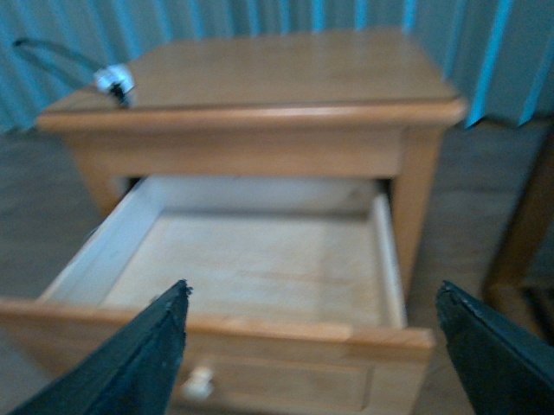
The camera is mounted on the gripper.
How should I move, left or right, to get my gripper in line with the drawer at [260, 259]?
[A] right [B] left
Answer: [B] left
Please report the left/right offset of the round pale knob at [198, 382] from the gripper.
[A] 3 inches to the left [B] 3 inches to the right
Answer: [A] 3 inches to the left
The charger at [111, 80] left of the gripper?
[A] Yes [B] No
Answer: [A] Yes
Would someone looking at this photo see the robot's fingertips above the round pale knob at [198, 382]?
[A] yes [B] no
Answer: [A] yes
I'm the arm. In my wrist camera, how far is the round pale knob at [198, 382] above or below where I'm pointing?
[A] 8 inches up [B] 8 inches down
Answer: [B] 8 inches down
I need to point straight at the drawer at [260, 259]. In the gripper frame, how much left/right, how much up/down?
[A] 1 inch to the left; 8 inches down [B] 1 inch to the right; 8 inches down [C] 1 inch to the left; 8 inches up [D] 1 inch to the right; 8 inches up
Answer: [A] 1 inch to the left; 8 inches down
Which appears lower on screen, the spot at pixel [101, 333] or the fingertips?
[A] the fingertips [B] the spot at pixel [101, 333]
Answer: [B] the spot at pixel [101, 333]
